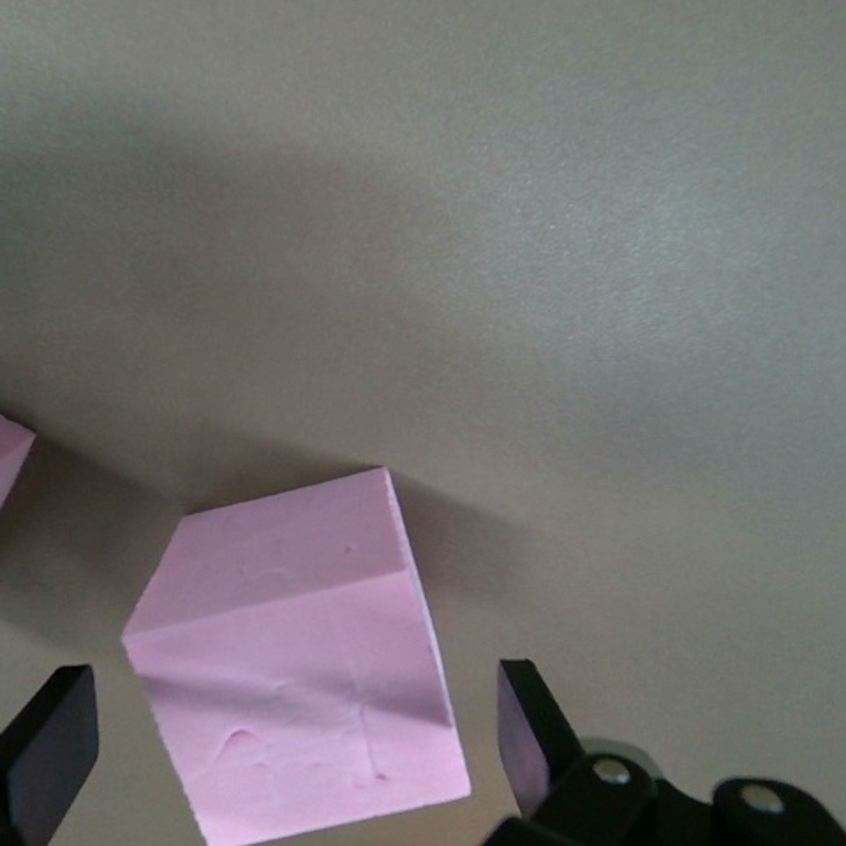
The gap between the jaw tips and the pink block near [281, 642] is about 0.028 metres.
